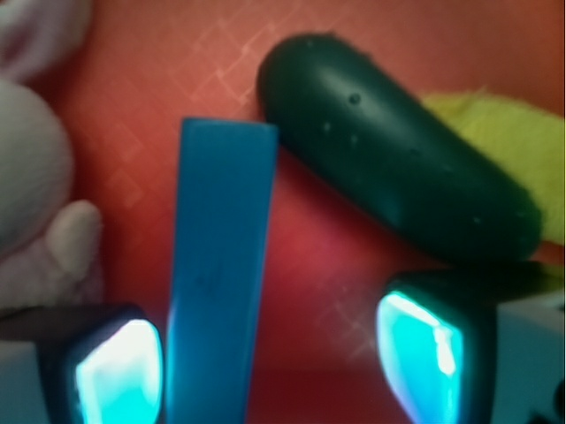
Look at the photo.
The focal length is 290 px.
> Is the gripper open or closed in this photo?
The gripper is open.
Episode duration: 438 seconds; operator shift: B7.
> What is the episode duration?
The episode duration is 438 seconds.
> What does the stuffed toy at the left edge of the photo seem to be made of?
Soft plush fabric
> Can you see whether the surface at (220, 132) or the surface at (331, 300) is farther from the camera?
The surface at (331, 300).
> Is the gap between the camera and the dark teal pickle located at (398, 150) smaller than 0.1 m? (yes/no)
Yes.
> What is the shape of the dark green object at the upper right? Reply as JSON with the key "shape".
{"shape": "elongated with rounded ends"}
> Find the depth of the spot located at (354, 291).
About 0.087 m.
